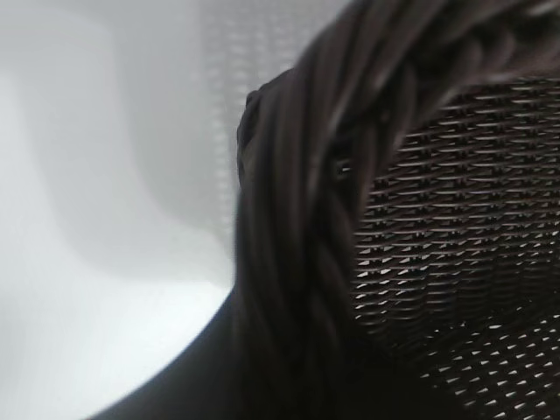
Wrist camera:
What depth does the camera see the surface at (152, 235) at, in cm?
22.3 cm.
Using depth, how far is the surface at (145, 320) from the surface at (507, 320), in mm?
202 mm.
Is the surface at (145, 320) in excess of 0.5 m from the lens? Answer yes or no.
No.
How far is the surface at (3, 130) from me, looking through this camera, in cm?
18.9 cm.
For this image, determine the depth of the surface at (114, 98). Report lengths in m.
0.200 m.
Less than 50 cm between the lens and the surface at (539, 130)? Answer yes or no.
Yes.
